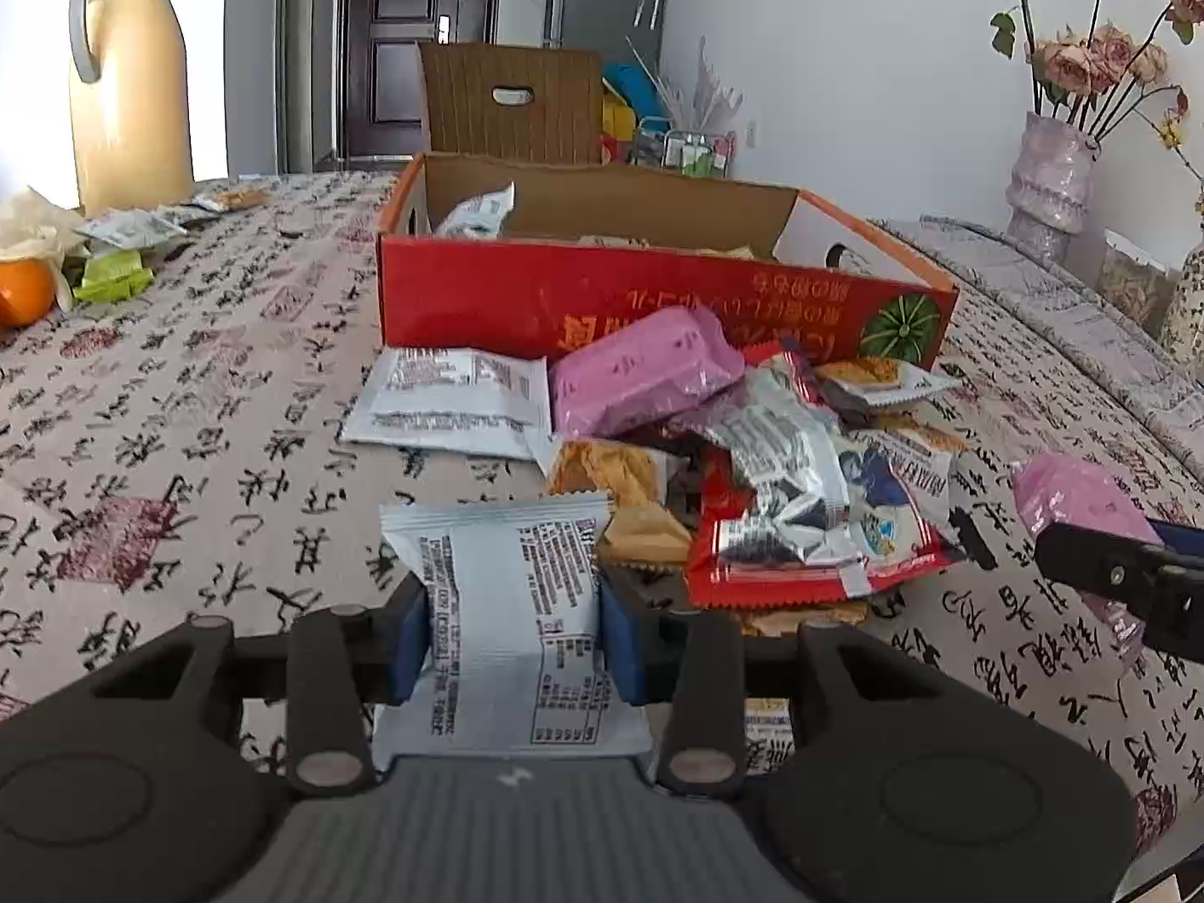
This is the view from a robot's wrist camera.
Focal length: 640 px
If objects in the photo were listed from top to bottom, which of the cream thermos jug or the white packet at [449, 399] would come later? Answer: The white packet
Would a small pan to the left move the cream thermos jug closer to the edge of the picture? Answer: No
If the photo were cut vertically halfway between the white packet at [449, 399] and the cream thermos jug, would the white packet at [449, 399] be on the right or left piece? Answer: Right
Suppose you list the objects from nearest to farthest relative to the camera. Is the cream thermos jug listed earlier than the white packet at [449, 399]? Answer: No
